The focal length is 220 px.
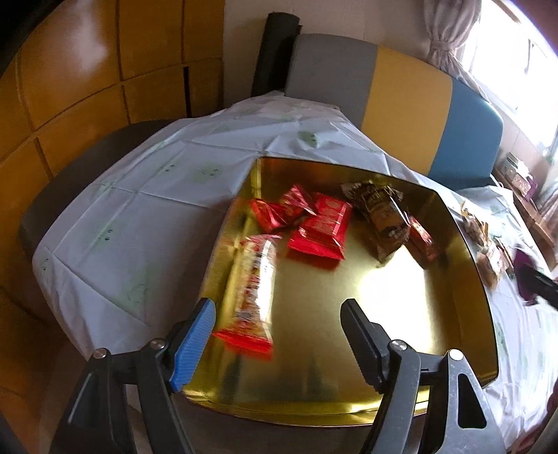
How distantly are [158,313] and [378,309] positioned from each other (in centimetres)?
21.7

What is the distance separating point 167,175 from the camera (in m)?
0.317

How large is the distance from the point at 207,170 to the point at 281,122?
0.237 m

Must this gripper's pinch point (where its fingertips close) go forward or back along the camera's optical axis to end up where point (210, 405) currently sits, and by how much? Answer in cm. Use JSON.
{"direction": "back", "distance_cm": 2.3}

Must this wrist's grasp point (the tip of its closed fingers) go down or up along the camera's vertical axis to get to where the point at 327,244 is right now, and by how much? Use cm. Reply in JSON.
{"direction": "up", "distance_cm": 3.4}

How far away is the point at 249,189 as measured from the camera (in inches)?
9.89

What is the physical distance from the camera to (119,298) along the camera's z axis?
17.8cm

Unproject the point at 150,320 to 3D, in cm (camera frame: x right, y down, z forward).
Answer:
(-12.0, 7.3, 16.9)

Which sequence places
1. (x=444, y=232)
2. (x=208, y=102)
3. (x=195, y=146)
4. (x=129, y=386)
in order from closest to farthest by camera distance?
(x=129, y=386)
(x=444, y=232)
(x=195, y=146)
(x=208, y=102)

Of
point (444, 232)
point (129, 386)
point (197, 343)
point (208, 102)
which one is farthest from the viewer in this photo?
point (208, 102)

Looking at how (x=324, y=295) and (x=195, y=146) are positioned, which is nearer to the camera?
(x=324, y=295)

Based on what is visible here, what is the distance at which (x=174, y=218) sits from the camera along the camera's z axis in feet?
0.841

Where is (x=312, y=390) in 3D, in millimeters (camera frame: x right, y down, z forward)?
(29, 119, 143)

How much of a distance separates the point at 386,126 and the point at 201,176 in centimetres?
84.4

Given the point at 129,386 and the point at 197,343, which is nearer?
the point at 197,343

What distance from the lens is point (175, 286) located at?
0.196m

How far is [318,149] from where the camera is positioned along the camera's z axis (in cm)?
38.4

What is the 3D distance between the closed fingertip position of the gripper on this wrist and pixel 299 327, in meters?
0.066

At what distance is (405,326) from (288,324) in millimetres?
121

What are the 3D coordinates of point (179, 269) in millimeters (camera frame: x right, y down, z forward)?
(-102, 27, 210)

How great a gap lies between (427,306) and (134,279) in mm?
329

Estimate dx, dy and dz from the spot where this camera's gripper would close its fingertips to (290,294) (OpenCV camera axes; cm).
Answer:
(1.4, 1.3, 6.9)

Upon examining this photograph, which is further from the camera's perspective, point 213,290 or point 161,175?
point 161,175

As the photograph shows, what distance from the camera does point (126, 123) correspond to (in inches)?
23.21

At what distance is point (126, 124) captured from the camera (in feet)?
1.937

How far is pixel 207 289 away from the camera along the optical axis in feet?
0.487

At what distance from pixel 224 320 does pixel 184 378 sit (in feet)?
0.350
